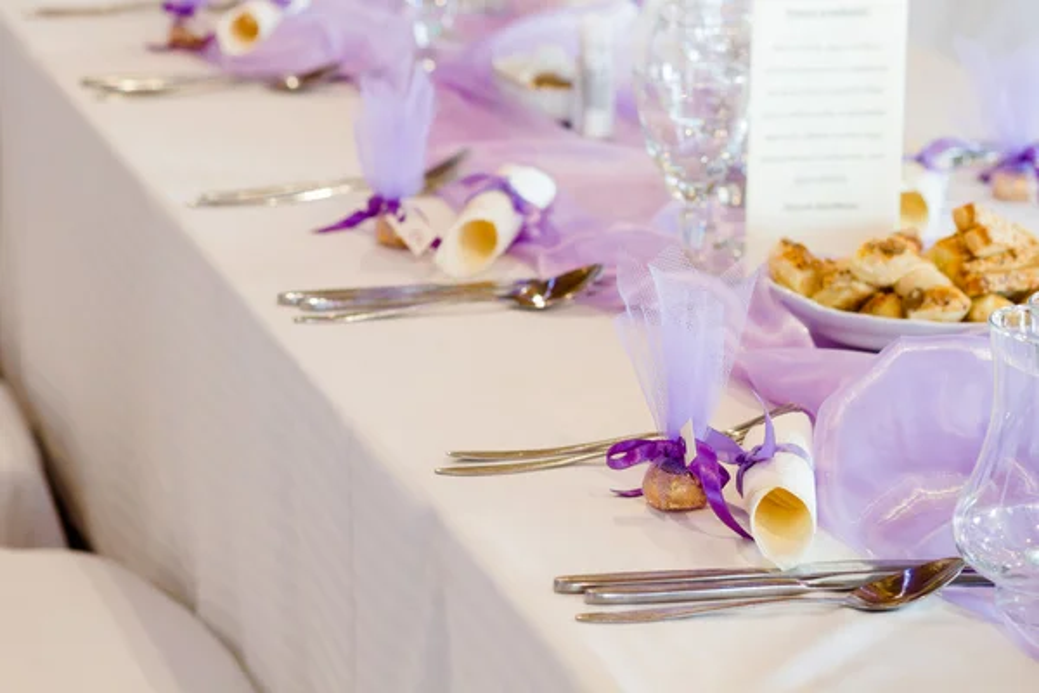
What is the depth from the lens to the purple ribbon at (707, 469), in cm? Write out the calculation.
Edge pixels: (605, 460), (752, 537)
Real size parallel to the image plane ≈ 9.9 cm
Apparent size = √((752 − 605)² + (537 − 460)²) = 166 px
Focal length ≈ 3220 px
Distance = focal length × real size ÷ apparent size = 3220 × 9.9 ÷ 166 = 192.0 cm
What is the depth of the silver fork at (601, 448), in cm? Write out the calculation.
Edge pixels: (434, 471), (812, 418)
Real size parallel to the image plane ≈ 23.6 cm
Apparent size = √((812 − 434)² + (471 − 418)²) = 382 px
Distance = focal length × real size ÷ apparent size = 3220 × 23.6 ÷ 382 = 198.9 cm
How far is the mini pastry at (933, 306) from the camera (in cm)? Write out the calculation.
Edge pixels: (904, 301), (971, 301)
Real size parallel to the image plane ≈ 4.3 cm
Apparent size = 971 − 904 = 67 px
Distance = focal length × real size ÷ apparent size = 3220 × 4.3 ÷ 67 = 206.7 cm
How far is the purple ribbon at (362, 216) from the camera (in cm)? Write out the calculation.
Edge pixels: (315, 230), (401, 201)
Real size parallel to the image plane ≈ 6.9 cm
Apparent size = √((401 − 315)² + (230 − 201)²) = 91 px
Distance = focal length × real size ÷ apparent size = 3220 × 6.9 ÷ 91 = 244.2 cm
